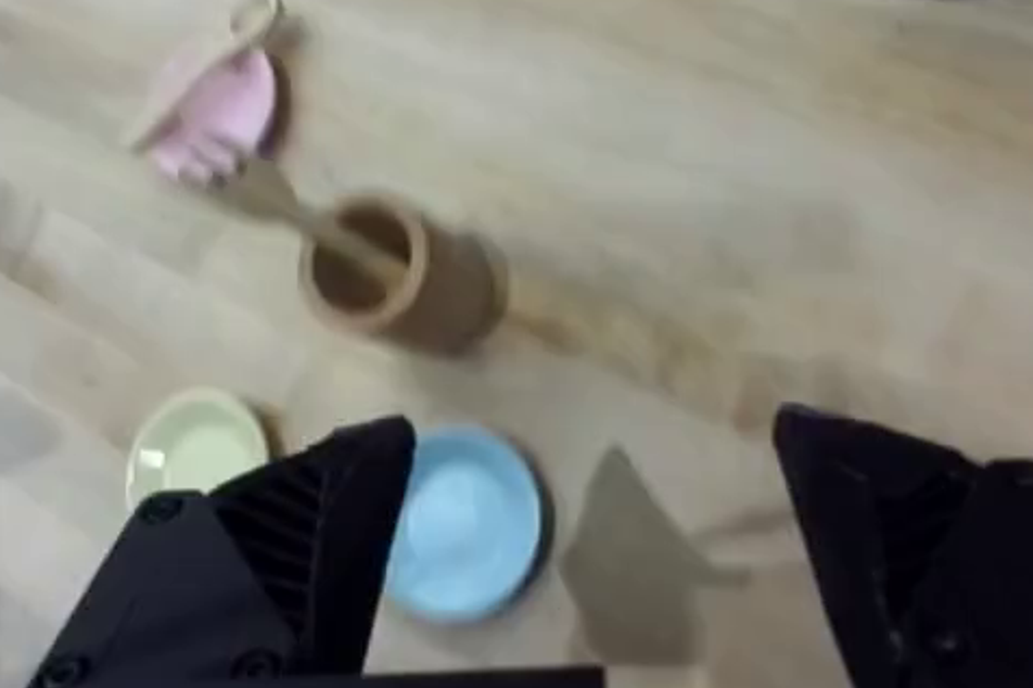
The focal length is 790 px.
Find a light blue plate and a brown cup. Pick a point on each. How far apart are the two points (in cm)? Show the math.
Light blue plate: at (469, 534), depth ~ 32.8 cm
Brown cup: at (435, 311), depth ~ 30.5 cm
Offset across the image ~ 9.2 cm
Depth offset = 32.8 - 30.5 = 2.3 cm
Distance = sqrt(offset across the image**2 + depth offset**2) = sqrt(9.2**2 + 2.3**2) = 9.5 cm
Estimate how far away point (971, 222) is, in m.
0.295
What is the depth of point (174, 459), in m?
0.379
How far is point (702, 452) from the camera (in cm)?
31.1
